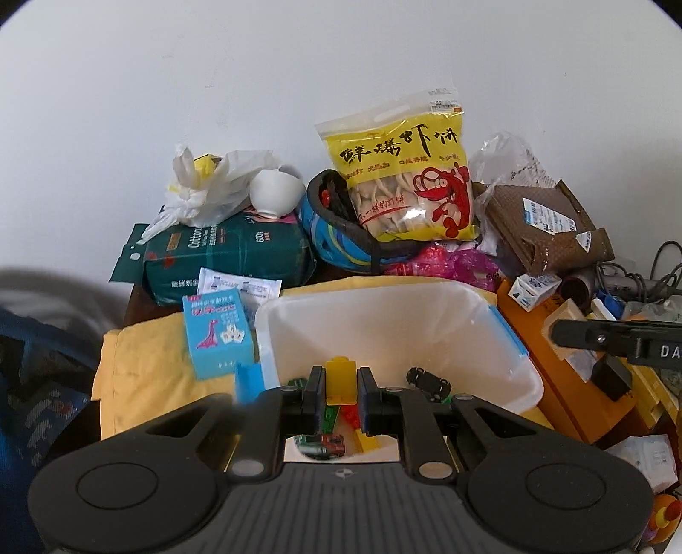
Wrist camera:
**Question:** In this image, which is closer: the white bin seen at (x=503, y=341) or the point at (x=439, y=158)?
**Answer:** The white bin seen at (x=503, y=341)

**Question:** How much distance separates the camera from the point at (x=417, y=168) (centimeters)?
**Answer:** Approx. 49.3 centimeters

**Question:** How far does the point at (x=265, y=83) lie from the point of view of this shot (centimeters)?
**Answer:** Approx. 44.0 centimeters

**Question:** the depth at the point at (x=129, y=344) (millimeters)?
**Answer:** Approx. 351 millimeters

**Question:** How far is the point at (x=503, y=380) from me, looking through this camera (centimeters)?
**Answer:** Approx. 32.6 centimeters

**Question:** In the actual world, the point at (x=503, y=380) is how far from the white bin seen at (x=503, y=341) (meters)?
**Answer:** Approx. 0.046 meters

